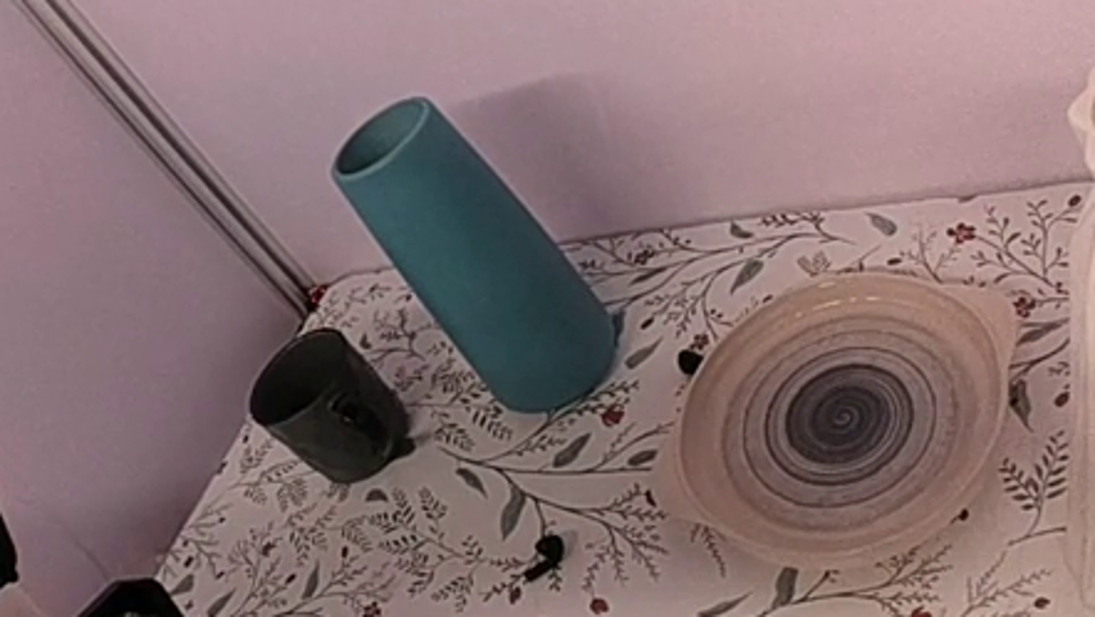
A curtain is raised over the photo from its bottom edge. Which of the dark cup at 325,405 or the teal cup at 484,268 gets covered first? the dark cup
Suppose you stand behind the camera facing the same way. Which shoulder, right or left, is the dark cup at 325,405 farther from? right
